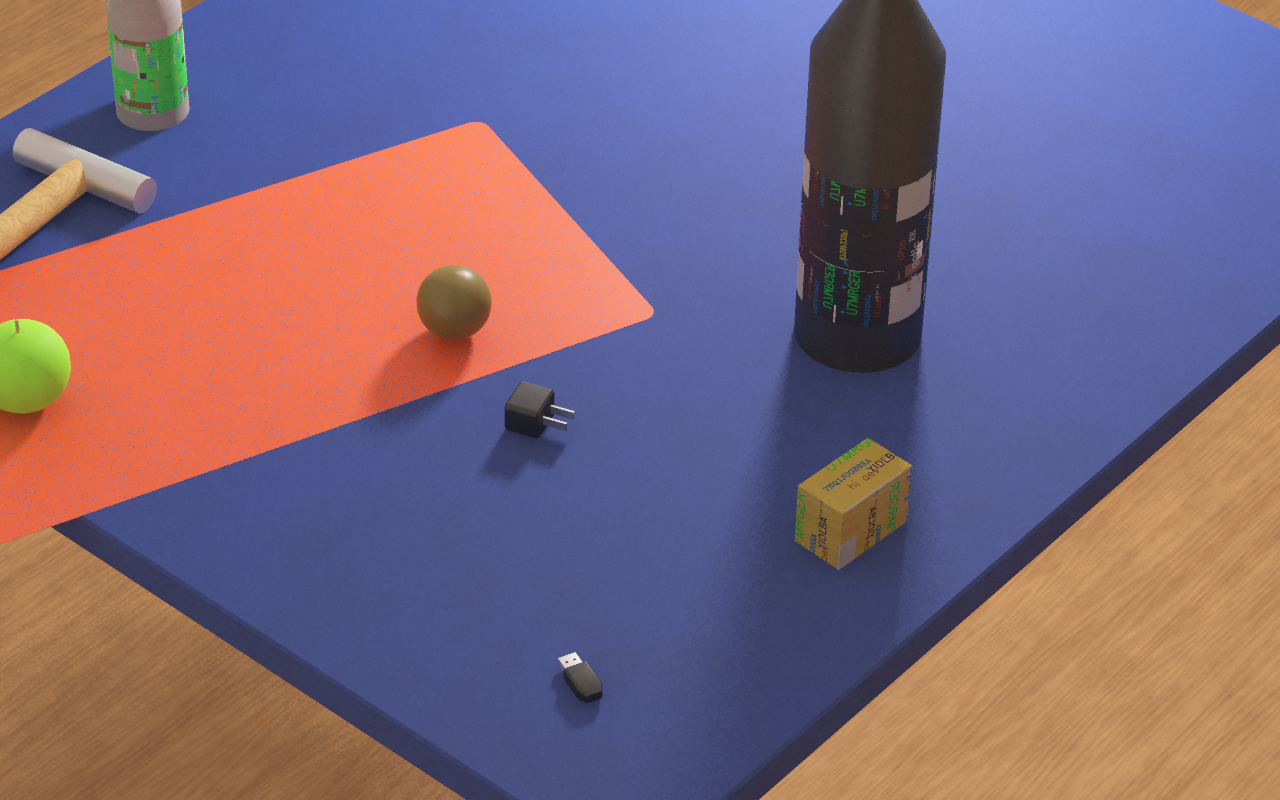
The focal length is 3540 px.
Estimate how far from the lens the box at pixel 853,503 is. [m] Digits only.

2.22

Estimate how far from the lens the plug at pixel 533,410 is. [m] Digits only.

2.33

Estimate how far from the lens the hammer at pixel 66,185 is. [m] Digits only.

2.51

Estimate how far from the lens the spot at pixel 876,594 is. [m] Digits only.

2.23

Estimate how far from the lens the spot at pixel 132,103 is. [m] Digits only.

2.58

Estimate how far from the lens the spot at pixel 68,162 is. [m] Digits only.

2.53

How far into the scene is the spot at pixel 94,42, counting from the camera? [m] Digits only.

4.34

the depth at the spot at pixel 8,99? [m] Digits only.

4.25

